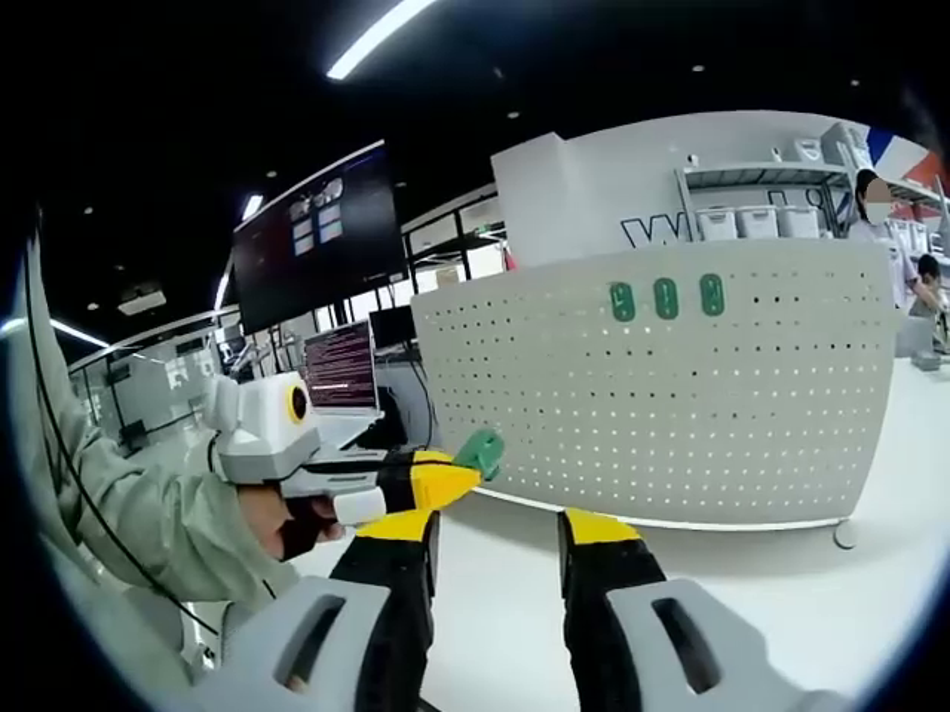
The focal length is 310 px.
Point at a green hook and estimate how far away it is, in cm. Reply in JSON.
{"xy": [478, 450], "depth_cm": 20.3}
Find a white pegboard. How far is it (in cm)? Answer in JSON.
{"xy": [698, 401], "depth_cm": 30.0}
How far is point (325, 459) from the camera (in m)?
0.20
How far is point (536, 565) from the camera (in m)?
0.35
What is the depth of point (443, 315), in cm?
48.4
